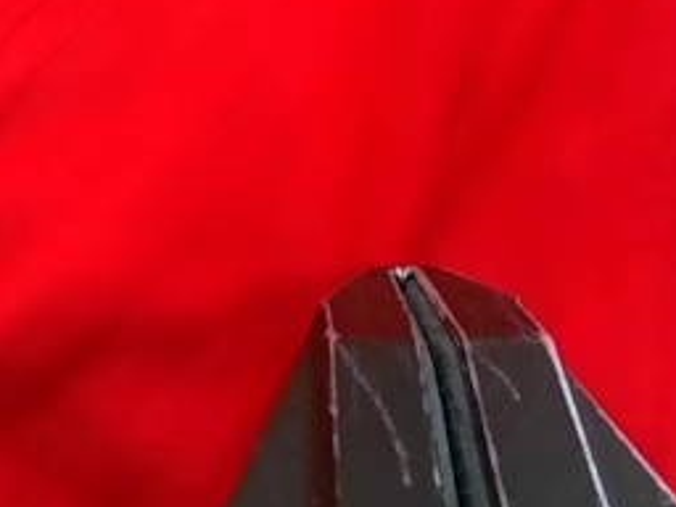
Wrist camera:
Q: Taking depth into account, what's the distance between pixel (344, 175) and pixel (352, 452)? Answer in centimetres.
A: around 3.8 centimetres
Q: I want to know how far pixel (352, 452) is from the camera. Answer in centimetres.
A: around 6.6 centimetres
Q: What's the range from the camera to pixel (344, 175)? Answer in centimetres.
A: around 9.8 centimetres
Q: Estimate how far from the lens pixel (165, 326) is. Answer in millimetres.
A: around 89 millimetres
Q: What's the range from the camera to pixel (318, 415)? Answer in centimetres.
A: around 7.0 centimetres
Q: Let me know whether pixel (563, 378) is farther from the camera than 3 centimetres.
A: yes
